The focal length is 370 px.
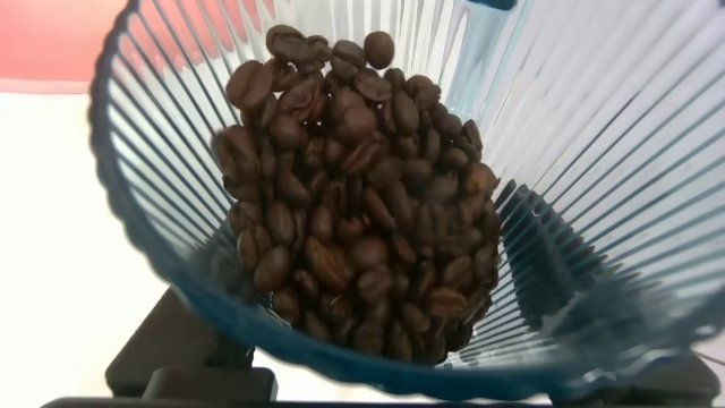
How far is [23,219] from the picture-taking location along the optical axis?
144 mm

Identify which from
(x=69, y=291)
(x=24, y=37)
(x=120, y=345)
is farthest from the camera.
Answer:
(x=120, y=345)

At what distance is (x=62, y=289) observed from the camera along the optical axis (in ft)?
0.531

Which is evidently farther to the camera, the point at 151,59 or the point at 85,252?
the point at 85,252

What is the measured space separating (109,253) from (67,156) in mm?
49

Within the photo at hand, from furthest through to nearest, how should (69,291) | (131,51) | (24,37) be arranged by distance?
(69,291) > (24,37) > (131,51)

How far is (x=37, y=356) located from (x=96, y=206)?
7.1 cm

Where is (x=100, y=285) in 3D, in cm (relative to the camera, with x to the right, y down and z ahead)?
(-12.4, 3.7, 17.4)

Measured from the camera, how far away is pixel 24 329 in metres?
0.155

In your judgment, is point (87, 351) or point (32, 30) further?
point (87, 351)

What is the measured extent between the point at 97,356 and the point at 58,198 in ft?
0.278

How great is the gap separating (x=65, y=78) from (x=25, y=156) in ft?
0.110

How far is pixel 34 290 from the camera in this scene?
0.153 m

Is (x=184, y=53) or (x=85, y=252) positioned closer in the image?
(x=184, y=53)

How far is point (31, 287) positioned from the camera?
152 millimetres

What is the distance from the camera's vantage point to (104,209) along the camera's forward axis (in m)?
0.167

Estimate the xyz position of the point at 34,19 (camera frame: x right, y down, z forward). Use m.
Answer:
(-0.117, -0.068, 0.131)

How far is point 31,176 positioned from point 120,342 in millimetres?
97

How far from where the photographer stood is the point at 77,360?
176 mm

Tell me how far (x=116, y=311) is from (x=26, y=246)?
0.053 metres

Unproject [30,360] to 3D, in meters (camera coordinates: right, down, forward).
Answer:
(-0.145, 0.067, 0.160)

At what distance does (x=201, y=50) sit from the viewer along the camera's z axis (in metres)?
0.115

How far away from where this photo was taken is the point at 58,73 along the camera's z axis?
0.140 meters
